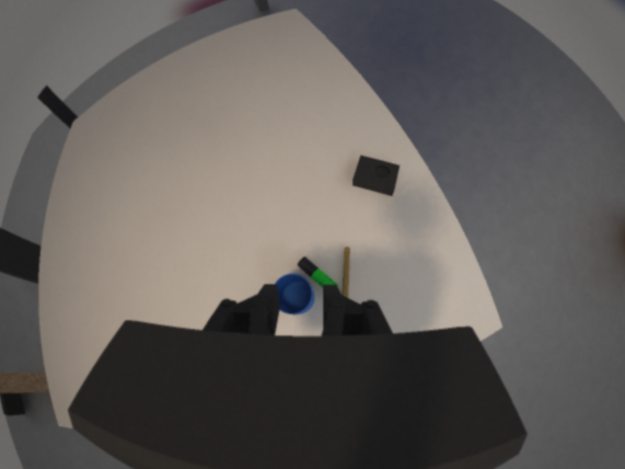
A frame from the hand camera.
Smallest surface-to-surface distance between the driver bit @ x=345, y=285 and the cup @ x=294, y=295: 3.9 cm
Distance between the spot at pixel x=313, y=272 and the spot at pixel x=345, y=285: 4.9 cm
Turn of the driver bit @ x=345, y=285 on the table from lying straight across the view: 86°
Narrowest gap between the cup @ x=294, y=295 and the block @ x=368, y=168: 17.4 cm
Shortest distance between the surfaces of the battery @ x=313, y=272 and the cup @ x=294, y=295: 0.8 cm
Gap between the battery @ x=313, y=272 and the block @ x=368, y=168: 14.3 cm
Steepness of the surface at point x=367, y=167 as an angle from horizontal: 0°
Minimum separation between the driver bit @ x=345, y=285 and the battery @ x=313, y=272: 0.6 cm
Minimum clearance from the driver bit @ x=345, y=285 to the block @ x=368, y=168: 10.5 cm
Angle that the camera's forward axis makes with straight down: 21°
